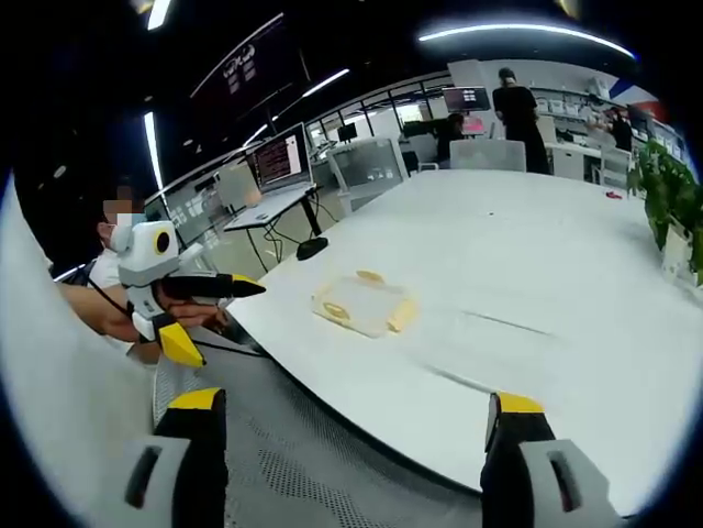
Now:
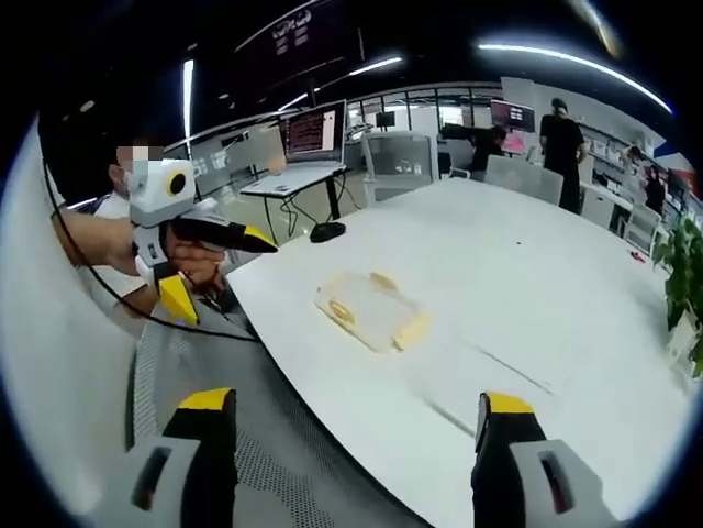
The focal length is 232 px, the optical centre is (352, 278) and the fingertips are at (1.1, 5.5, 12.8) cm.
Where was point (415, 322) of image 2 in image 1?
[405, 305]
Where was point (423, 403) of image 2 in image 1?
[426, 371]
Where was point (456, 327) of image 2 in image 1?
[444, 300]
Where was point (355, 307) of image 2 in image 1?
[348, 305]
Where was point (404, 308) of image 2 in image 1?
[394, 295]
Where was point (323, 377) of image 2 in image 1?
[330, 371]
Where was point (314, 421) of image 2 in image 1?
[327, 412]
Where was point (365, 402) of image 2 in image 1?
[372, 383]
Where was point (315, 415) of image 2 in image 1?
[327, 404]
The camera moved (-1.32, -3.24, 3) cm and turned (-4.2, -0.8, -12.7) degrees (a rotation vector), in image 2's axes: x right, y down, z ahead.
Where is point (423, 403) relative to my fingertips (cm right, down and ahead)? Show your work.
Same point in image 1: (426, 371)
Lens distortion: too large to triangulate
Estimated depth ≈ 23.6 cm
Right of the camera ≈ 8.4 cm
Down from the camera ≈ 14.7 cm
Offset = (right, down, depth) - fingertips = (8.4, 14.7, 23.6) - (1.1, 5.5, 12.8) = (7.3, 9.2, 10.8) cm
Would closing now pinch that exact spot? no
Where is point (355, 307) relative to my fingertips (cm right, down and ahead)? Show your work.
Same point in image 1: (348, 305)
Lens distortion: small
Corrected for the turn = (348, 305) rotated by (4.2, 0.8, 12.7) degrees = (347, 287)
Shift in y = 287 - 307 = -20 px
Pixels from centre = 287 - 278 = 9 px
Depth = (focal length × move down - pixels from centre × move ahead) / shift = (232 × (-3.24) - 9 × 3) / (-20) = (-751.68 - 27) / (-20) = -778.68 / (-20) = 38.9 cm
Right of the camera = (x - centre x) × depth / focal length = (355 - 352) × 38.9 / 232 = 0.5 cm
Down from the camera = (y - centre y) × depth / focal length = (307 - 278) × 38.9 / 232 = 4.9 cm
Offset = (right, down, depth) - fingertips = (0.5, 4.9, 38.9) - (1.1, 5.5, 12.8) = (-0.6, -0.6, 26.1) cm
Would closing now pinch that exact spot? no
